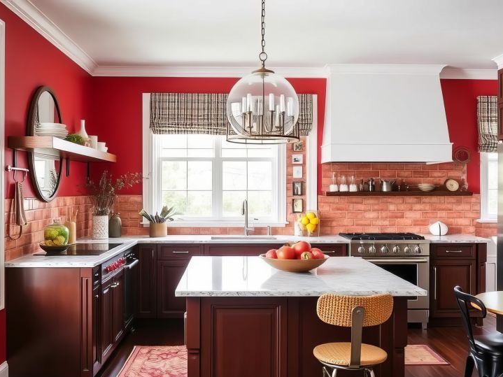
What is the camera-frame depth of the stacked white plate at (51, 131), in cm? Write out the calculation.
Opposite edges: (35, 128), (68, 131)
Real span across the view ≈ 25.3 cm
Apparent span = √((68 - 35)² + (131 - 128)²) = 33 px
Focal length ≈ 510 px
Depth = focal length · real span / apparent span = 510 · 25.3 / 33 = 391.0 cm
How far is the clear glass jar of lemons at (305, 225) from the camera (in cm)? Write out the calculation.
Opposite edges: (308, 211), (308, 236)
Real span across the view ≈ 27.5 cm
Apparent span = 236 - 211 = 25 px
Depth = focal length · real span / apparent span = 510 · 27.5 / 25 = 561.0 cm
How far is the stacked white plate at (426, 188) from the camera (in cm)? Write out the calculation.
Opposite edges: (418, 187), (435, 187)
Real span across the view ≈ 19.6 cm
Apparent span = 435 - 418 = 17 px
Depth = focal length · real span / apparent span = 510 · 19.6 / 17 = 588.0 cm
